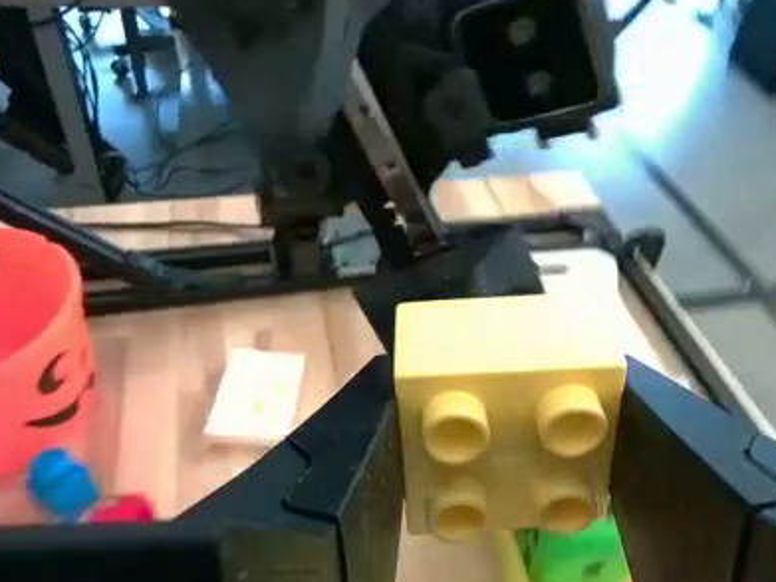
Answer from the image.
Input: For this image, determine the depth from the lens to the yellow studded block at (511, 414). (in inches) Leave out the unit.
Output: 3.4
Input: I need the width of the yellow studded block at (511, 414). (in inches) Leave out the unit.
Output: 1.2
